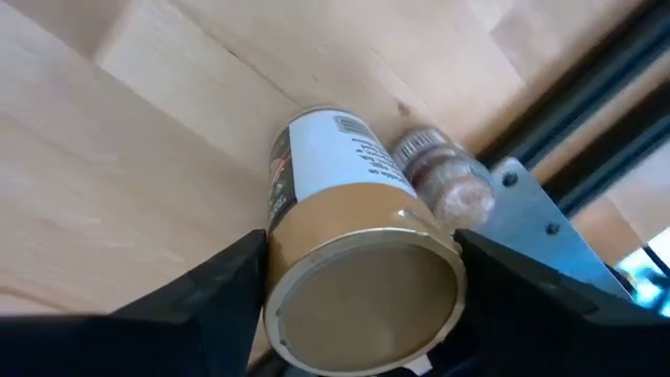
- Euclidean distance the tiny jar at (442, 178) to the spot at pixel (84, 266): 22 centimetres
- measured depth of the tan-topped jar at (351, 251): 9 centimetres
- farther target (the tiny jar at (442, 178), the spot at pixel (67, 240)): the spot at pixel (67, 240)
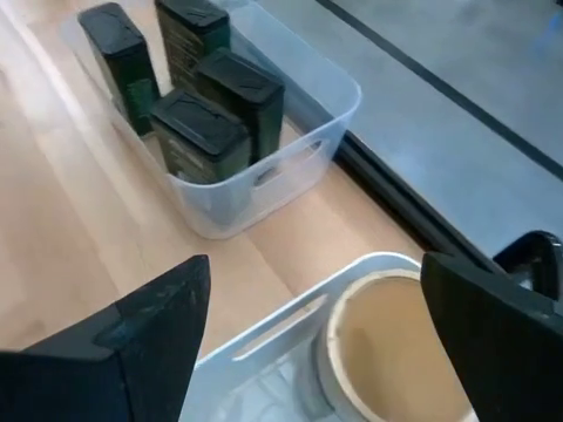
- Euclidean distance the spot at pixel (29, 65) to the round tan-topped jar at (400, 340): 41 centimetres
- measured depth of the spot at pixel (113, 35): 26 centimetres
- farther target (the round tan-topped jar at (400, 340), the spot at pixel (296, 329)): the spot at pixel (296, 329)
